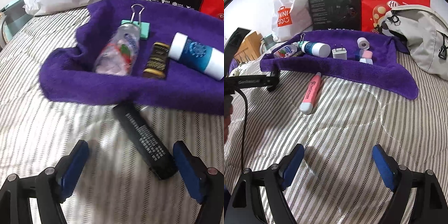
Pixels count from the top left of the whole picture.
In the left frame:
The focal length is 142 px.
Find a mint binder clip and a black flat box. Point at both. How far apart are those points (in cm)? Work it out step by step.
Mint binder clip: at (144, 26), depth ≈ 18.1 cm
Black flat box: at (146, 144), depth ≈ 11.1 cm
Difference across the image ≈ 14.5 cm
Depth difference = 18.1 − 11.1 = 7.0 cm
Total distance = √(difference across the image² + depth difference²) = √(14.5² + 7.0²) = 16.1 cm
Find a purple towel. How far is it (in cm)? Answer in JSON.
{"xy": [91, 86], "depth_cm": 11.1}
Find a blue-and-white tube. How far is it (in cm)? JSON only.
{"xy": [199, 56], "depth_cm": 14.0}
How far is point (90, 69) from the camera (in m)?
0.135
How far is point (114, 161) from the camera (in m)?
0.112
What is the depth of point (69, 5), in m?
0.238
